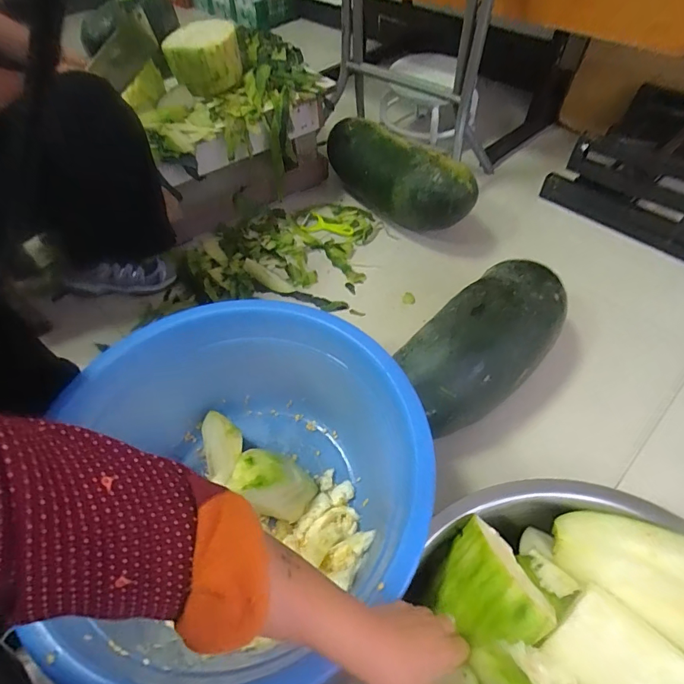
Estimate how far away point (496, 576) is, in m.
0.444
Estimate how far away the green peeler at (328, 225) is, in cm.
107.6
